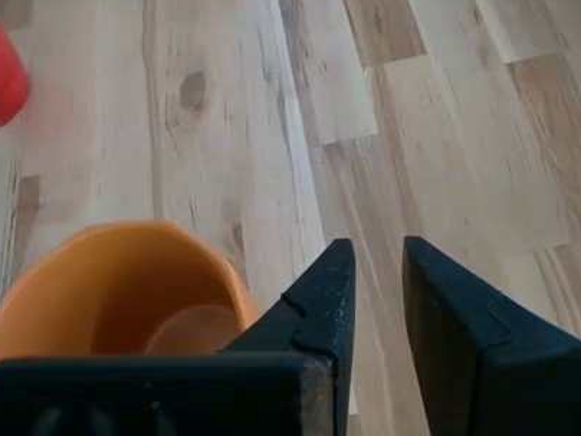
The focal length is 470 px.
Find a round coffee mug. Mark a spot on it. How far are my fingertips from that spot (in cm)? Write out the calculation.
Where the fingertips would meet: pixel (380, 257), depth ≈ 10.9 cm
Round coffee mug: pixel (133, 292), depth ≈ 20.0 cm
Forward = object depth - fingertip depth = 20.0 - 10.9 = 9.1 cm
Right of the fingertips ≈ -9.8 cm
Down from the fingertips ≈ 3.1 cm
Distance = sqrt(forward^2 + right^2 + down^2) = sqrt(9.1^2 + (-9.8)^2 + 3.1^2) = 13.7 cm
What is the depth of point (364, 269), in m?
0.246
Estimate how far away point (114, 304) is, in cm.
19.7
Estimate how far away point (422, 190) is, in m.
0.262
